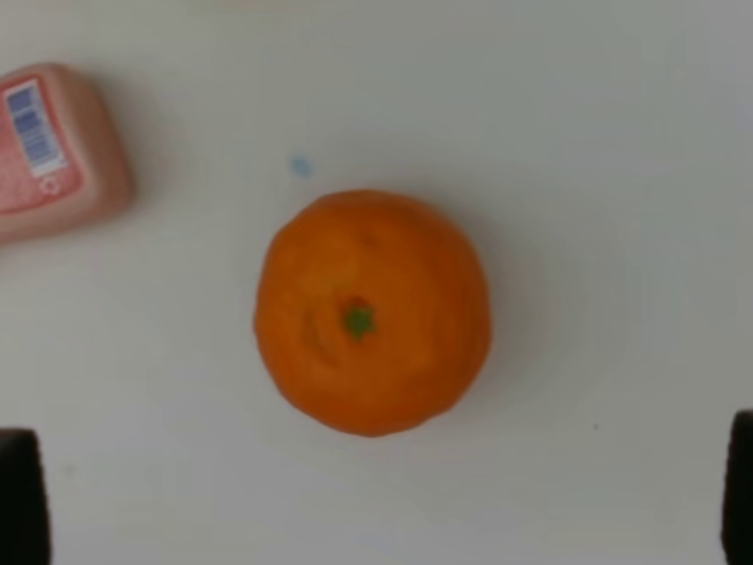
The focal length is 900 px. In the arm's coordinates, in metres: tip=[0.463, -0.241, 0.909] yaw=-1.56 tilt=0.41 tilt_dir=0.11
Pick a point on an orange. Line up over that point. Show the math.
Orange: at (372, 314)
Where the gripper would land: (389, 353)
Gap right in the image ≈ -0.004 m
Gap up in the image ≈ 0.011 m
Image right, in the arm's axes = (cos(yaw), sin(yaw)) = (cos(-1.56), sin(-1.56)) = (0.011, -1.000)
Image up, in the arm's axes = (-sin(yaw), cos(yaw)) = (1.000, 0.011)
Move = gap right × image right + gap up × image up = -0.004 × (0.011, -1.000) + 0.011 × (1.000, 0.011) = (0.011, 0.004) m
New position = tip + move = (0.463, -0.241) + (0.011, 0.004) = (0.474, -0.237) m
Length of the move = √(0.011² + 0.004²) = 0.012 m
Lined up before moving (within 0.02 m)? 0.012 < 0.02, so yes
